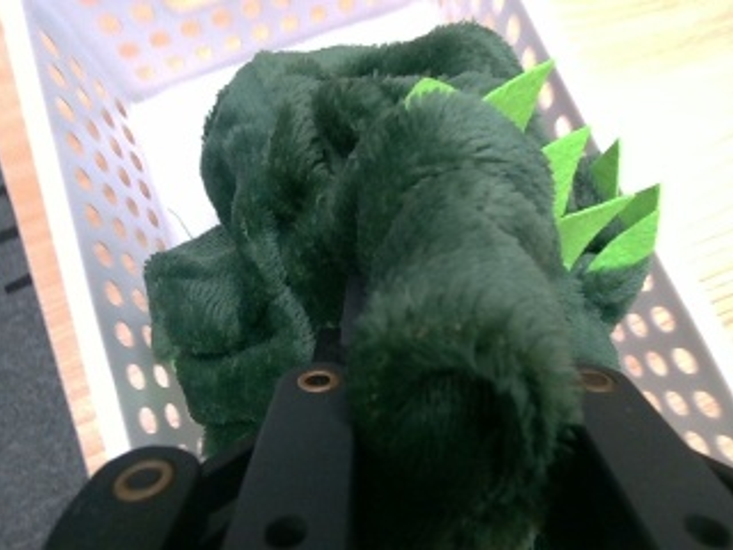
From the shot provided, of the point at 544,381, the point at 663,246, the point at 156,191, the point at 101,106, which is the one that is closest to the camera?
the point at 544,381

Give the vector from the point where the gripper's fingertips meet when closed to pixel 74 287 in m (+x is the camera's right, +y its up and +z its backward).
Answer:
(-0.099, 0.004, -0.036)

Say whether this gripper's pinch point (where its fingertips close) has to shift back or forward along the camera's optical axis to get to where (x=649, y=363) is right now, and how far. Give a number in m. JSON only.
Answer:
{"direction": "forward", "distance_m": 0.055}

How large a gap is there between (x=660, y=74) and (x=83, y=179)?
0.26 m

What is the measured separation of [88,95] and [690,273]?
0.734ft

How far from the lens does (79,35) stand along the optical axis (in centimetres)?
19.5

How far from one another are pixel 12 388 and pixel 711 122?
3.184 ft

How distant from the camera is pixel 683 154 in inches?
8.96

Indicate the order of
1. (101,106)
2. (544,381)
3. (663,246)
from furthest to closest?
(101,106)
(663,246)
(544,381)

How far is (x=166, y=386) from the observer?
0.17 m

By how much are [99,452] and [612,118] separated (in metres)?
0.28

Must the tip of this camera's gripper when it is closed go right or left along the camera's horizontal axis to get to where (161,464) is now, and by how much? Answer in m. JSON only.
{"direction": "left", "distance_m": 0.039}

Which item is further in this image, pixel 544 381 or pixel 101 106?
pixel 101 106

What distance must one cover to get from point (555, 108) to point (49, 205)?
0.547 ft

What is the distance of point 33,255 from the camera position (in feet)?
0.75

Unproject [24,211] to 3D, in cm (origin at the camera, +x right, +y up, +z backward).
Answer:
(-16.0, 2.9, -23.4)

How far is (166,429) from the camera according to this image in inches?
6.30

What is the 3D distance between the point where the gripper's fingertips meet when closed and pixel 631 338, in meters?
0.10

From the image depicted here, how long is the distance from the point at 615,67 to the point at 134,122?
23.1 centimetres

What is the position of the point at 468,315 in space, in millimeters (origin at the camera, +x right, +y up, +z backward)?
(13, -5, -64)

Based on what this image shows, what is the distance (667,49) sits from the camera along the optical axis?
239 mm

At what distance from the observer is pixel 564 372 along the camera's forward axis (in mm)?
65

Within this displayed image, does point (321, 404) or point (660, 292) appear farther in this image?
point (660, 292)

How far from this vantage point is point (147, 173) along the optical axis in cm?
22.6

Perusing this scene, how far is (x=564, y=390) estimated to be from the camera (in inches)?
2.56

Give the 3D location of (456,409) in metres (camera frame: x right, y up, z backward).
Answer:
(0.012, -0.018, -0.066)

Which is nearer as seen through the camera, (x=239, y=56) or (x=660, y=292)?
(x=660, y=292)
